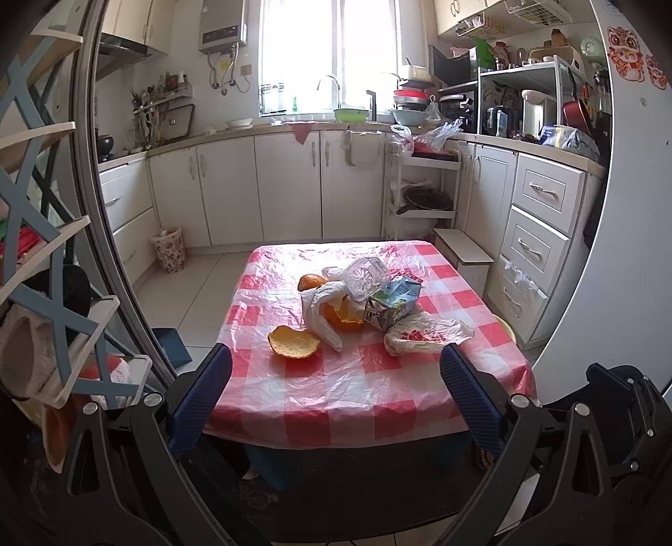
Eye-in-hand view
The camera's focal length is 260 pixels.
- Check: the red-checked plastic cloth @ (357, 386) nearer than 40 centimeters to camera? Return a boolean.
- true
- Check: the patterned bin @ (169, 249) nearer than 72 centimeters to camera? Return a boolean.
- false
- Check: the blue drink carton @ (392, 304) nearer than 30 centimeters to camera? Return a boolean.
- false
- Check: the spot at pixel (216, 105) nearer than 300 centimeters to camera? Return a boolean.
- true
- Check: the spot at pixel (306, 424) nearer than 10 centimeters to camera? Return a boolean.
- false
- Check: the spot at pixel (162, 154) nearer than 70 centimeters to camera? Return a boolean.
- false
